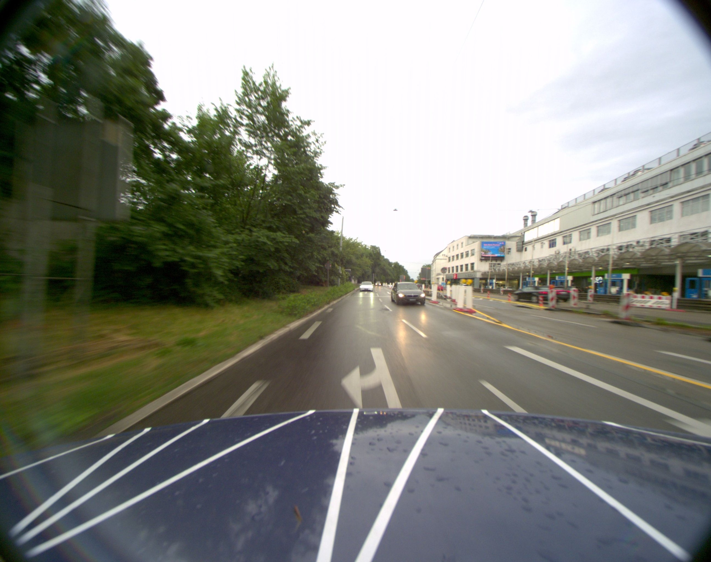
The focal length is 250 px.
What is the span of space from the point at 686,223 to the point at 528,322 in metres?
35.5

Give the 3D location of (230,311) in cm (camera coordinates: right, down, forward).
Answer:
(-463, 101, 915)

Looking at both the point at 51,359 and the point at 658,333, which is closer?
the point at 51,359

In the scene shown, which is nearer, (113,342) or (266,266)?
(113,342)

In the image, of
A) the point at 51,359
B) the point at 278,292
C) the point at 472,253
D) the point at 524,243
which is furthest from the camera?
the point at 472,253

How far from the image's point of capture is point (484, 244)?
66256 millimetres

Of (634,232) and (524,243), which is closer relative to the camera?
(634,232)

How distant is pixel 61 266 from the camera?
675cm

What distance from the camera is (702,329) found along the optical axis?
310 inches

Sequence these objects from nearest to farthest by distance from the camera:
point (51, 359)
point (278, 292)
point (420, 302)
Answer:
1. point (51, 359)
2. point (420, 302)
3. point (278, 292)

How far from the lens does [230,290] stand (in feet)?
40.7

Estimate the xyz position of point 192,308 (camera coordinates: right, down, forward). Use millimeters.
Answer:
(-5821, 856, 8859)

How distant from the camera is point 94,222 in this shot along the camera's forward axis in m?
3.55

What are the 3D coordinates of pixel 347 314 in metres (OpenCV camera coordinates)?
(-0.49, 1.55, 12.74)

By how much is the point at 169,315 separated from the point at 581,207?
197 feet

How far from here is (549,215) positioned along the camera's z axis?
53.6 m

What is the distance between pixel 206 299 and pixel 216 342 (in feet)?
11.0

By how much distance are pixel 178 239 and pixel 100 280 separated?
2.41 m

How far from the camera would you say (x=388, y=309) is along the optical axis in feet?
43.9

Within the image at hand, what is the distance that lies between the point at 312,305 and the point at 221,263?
5.34m

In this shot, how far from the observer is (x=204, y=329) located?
22.0ft

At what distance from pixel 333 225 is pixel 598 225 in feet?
155

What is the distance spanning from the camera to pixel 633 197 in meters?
36.3
